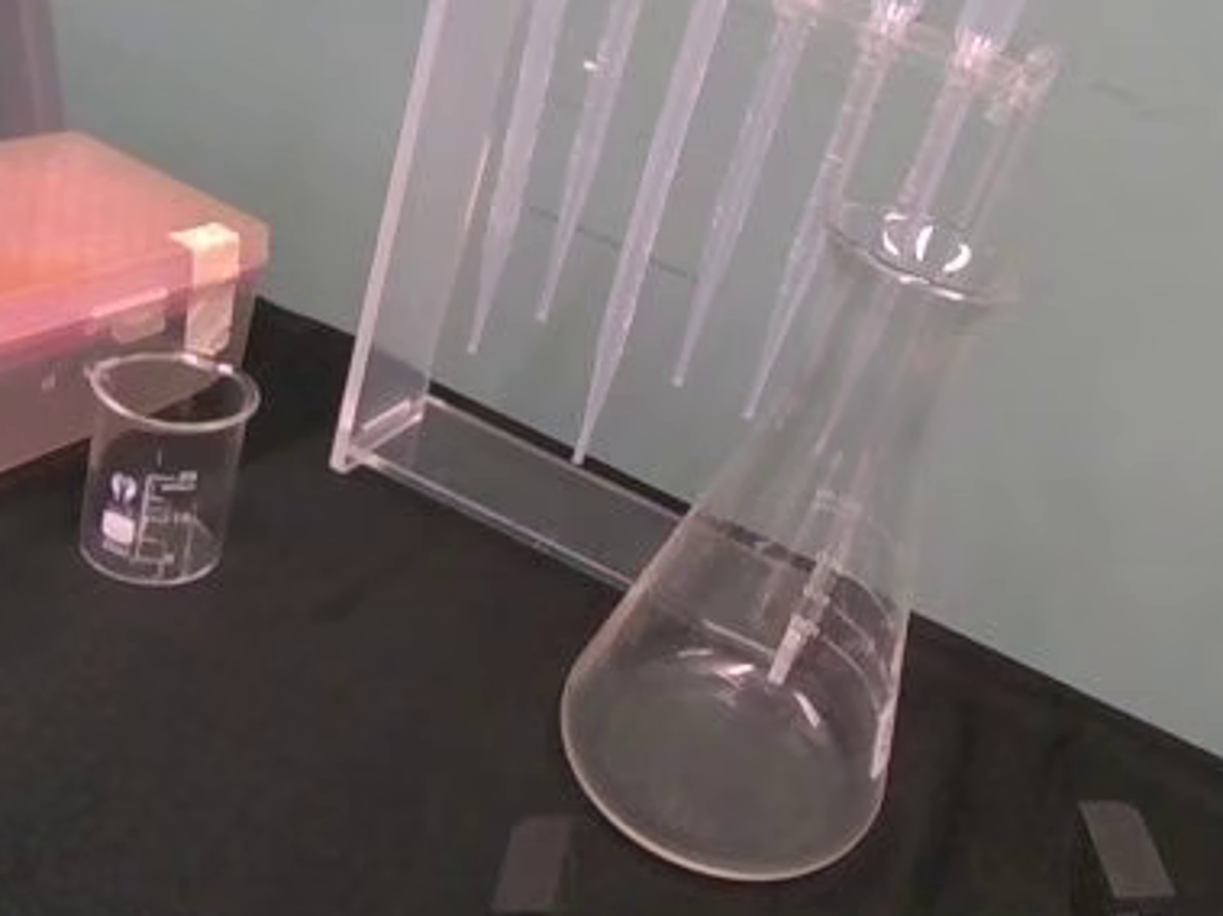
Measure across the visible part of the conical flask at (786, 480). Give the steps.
Real span ≈ 15.8 cm
Edges: (693, 866), (852, 208)
Span in the image = √((852 - 693)² + (866 - 208)²) = 677 px
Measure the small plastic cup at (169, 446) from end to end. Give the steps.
Real span ≈ 6.0 cm
Edges: (163, 586), (174, 354)
Span in the image = √((174 - 163)² + (586 - 354)²) = 232 px
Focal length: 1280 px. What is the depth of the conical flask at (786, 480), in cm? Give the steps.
Depth = focal length · real span / span in the image = 1280 · 15.8 / 677 = 29.9 cm
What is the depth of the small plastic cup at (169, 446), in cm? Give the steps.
Depth = focal length · real span / span in the image = 1280 · 6.0 / 232 = 33.1 cm
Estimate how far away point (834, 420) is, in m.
0.272
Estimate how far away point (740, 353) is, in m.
0.666
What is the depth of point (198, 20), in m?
0.746
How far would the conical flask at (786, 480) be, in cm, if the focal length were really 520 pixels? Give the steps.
Depth = focal length · real span / span in the image = 520 · 15.8 / 677 = 12.1 cm
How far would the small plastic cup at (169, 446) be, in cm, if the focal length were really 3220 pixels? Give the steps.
Depth = focal length · real span / span in the image = 3220 · 6.0 / 232 = 83.3 cm
